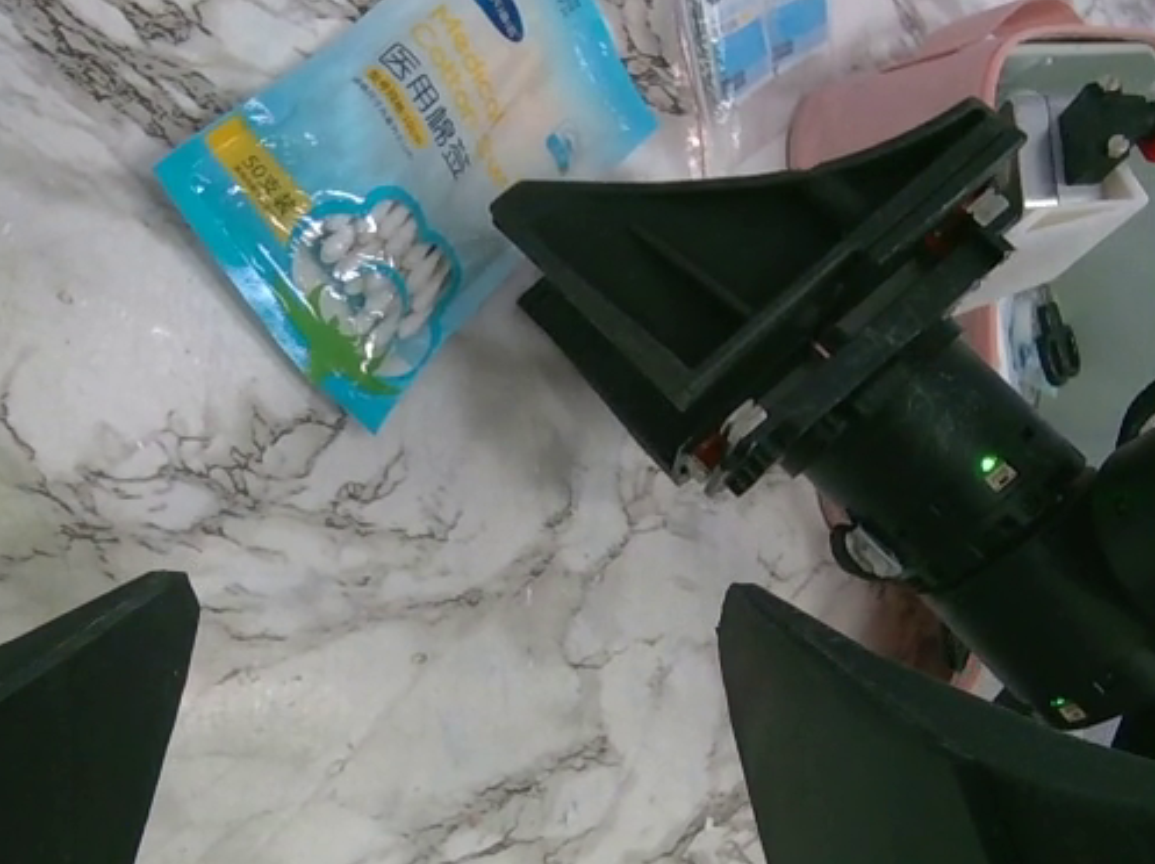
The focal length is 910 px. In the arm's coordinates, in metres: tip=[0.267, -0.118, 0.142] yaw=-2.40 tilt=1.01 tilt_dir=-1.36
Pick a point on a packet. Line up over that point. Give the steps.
Packet: pixel (342, 191)
Spot straight below the gripper: (164, 543)
Error right in the picture: about 0.046 m
Error up in the picture: about 0.099 m
Picture right, in the arm's axes = (cos(yaw), sin(yaw)) = (cos(-2.40), sin(-2.40)) = (-0.737, -0.675)
Picture up, in the arm's axes = (-sin(yaw), cos(yaw)) = (0.675, -0.737)
Move = error right * picture right + error up * picture up = 0.046 * (-0.737, -0.675) + 0.099 * (0.675, -0.737) = (0.033, -0.104) m
Goal = tip + move = (0.267, -0.118) + (0.033, -0.104) = (0.300, -0.222) m
Length of the move = sqrt(0.033^2 + (-0.104)^2) = 0.109 m
Lined up already (within 0.02 m)? 0.109 >= 0.02, so no
